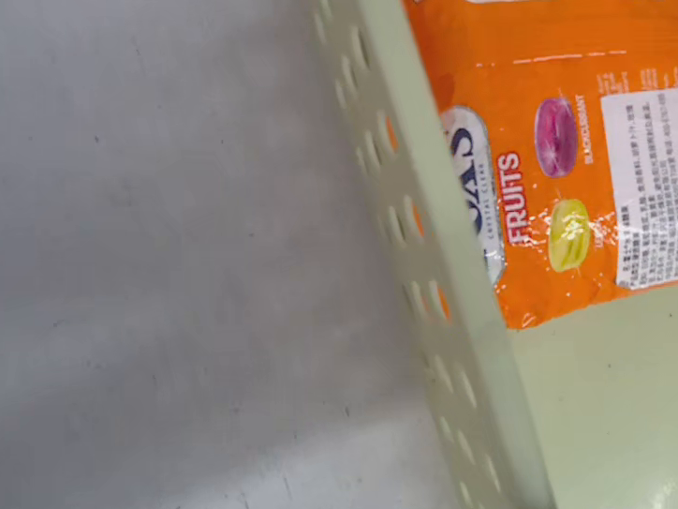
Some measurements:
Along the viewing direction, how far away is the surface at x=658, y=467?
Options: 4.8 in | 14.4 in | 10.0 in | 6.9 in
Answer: 6.9 in
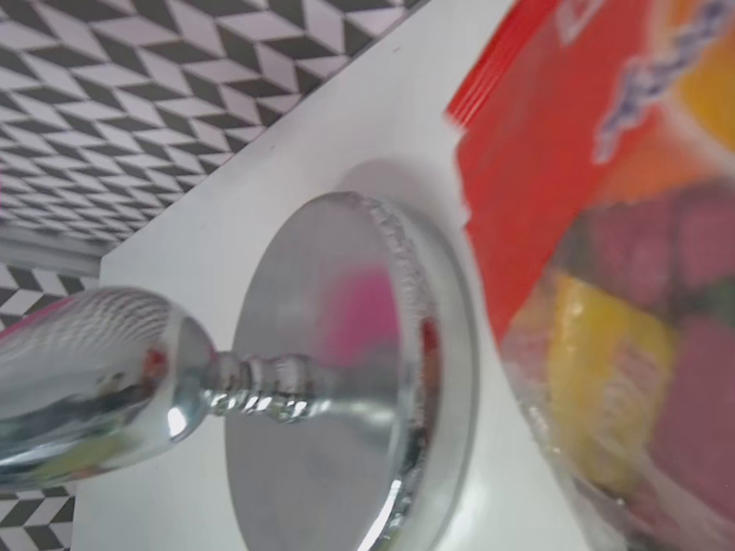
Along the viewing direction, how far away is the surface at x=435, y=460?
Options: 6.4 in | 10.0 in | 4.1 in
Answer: 6.4 in
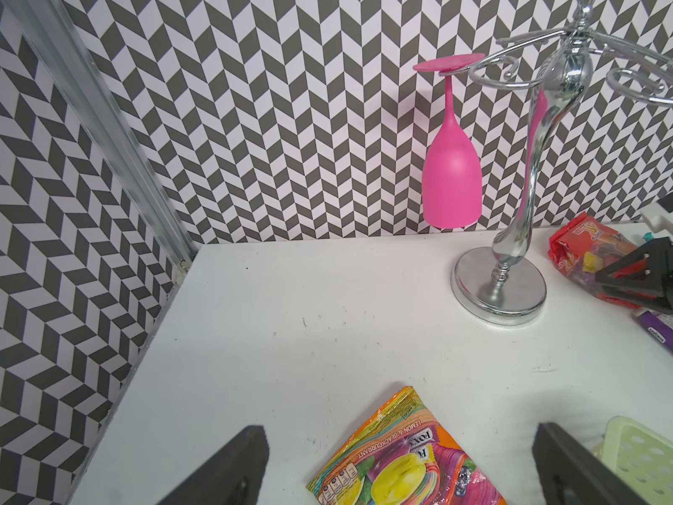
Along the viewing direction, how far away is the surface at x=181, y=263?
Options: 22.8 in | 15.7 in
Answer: 22.8 in
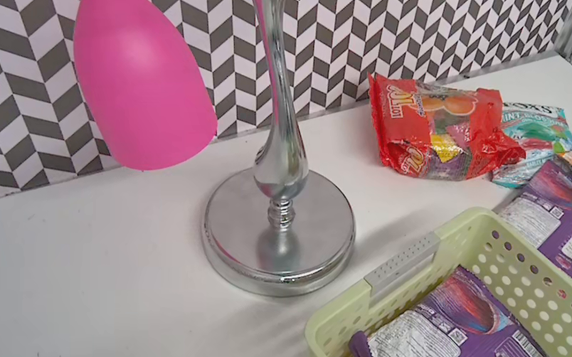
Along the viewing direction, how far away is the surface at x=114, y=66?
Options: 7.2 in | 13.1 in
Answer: 13.1 in
